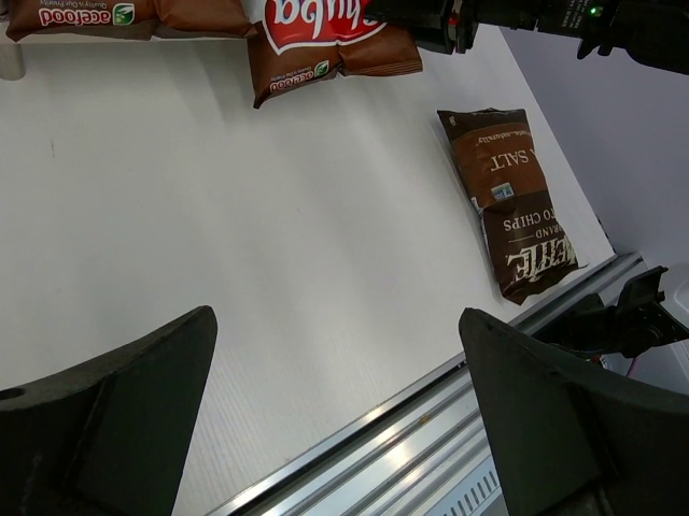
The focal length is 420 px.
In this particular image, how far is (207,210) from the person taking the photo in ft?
1.280

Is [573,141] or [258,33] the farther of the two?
[573,141]

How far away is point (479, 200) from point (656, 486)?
0.522 meters

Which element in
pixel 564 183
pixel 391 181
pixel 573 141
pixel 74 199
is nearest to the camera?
pixel 74 199

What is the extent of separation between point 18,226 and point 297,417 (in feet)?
0.884

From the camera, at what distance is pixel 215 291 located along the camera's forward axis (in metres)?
0.371

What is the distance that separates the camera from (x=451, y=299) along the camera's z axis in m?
0.510

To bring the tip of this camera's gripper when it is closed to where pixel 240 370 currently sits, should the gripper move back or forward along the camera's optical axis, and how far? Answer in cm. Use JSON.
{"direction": "forward", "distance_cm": 21.2}

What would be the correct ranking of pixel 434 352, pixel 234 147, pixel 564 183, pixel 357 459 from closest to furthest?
1. pixel 357 459
2. pixel 234 147
3. pixel 434 352
4. pixel 564 183

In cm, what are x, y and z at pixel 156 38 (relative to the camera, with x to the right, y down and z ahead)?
(-15.4, -18.2, 33.8)

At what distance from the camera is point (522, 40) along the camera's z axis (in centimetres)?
82.0

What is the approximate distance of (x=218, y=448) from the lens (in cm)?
33.4

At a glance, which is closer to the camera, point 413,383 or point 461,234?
point 413,383

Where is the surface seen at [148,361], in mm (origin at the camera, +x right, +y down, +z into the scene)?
(-45, 23, 95)

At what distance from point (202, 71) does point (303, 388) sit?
0.337 m

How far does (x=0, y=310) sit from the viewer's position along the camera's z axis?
0.292 meters

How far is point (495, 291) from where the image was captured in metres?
0.554

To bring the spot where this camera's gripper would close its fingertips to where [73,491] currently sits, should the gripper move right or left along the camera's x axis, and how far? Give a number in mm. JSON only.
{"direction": "left", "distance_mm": 44}

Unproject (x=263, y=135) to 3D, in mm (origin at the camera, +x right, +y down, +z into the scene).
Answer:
(-88, -134, 446)

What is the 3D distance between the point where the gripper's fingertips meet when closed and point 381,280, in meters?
0.319

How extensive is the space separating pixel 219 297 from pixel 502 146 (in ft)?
1.336

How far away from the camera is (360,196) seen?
1.599 feet

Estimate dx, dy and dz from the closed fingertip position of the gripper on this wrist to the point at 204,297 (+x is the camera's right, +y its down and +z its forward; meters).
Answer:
(-0.122, 0.011, 0.216)

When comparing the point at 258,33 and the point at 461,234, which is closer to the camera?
the point at 258,33

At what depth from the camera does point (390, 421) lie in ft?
1.374

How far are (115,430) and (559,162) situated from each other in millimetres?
814

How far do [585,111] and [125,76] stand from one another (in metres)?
0.775
